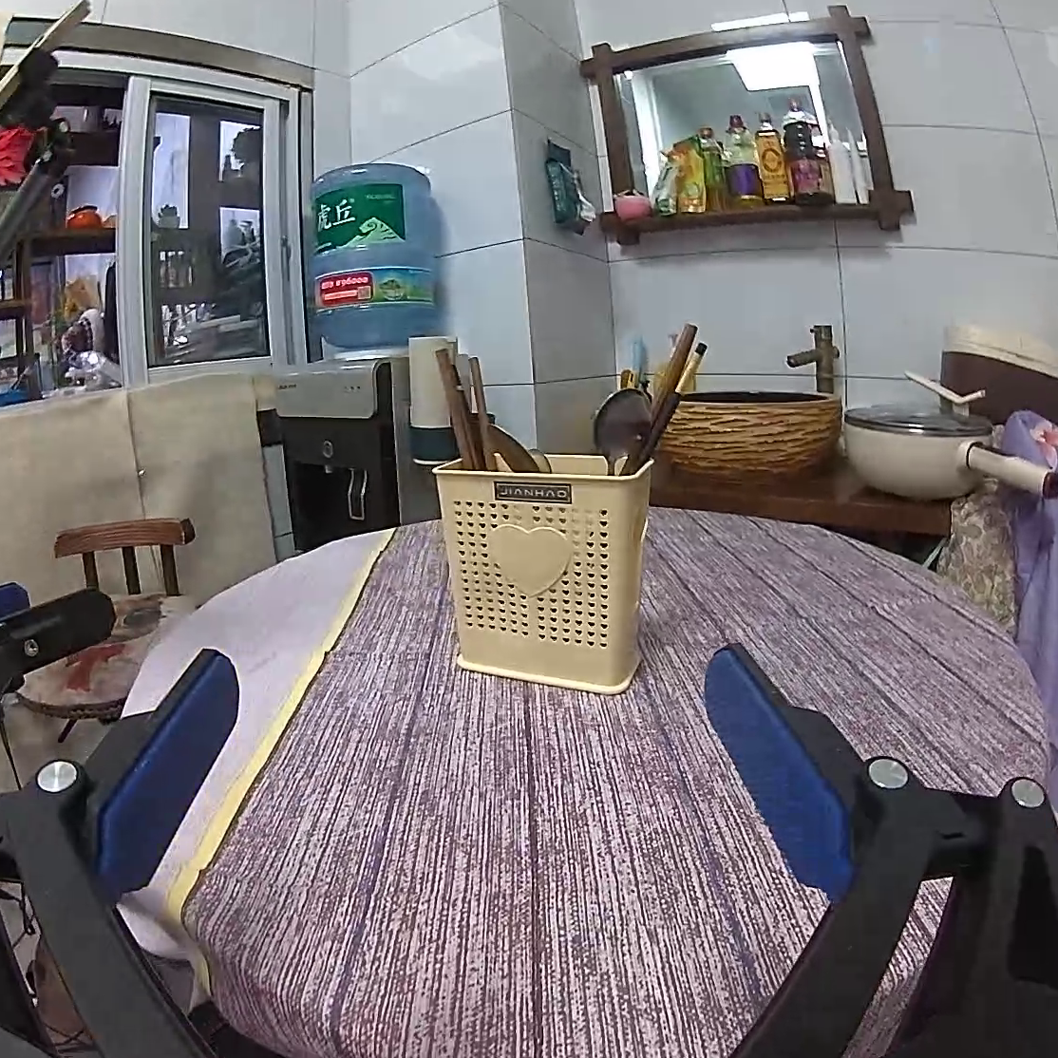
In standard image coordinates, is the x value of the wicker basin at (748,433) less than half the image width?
no

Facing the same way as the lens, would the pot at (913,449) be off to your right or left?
right

